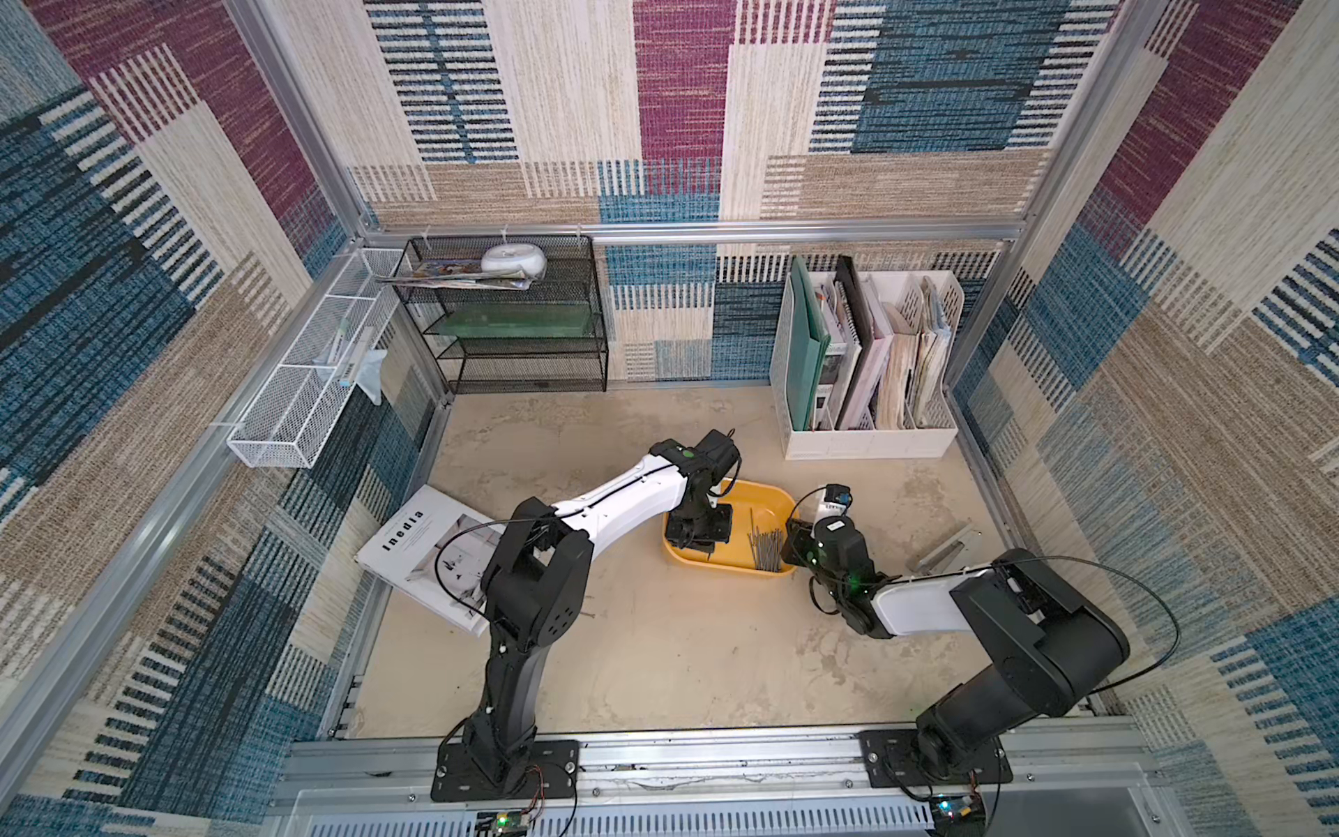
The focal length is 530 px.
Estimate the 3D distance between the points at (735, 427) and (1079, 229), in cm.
68.1
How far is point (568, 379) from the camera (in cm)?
123.9
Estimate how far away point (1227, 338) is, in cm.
63.2
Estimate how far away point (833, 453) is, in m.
1.075
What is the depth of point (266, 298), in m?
0.743
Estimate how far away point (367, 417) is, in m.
0.980
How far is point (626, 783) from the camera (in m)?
0.737
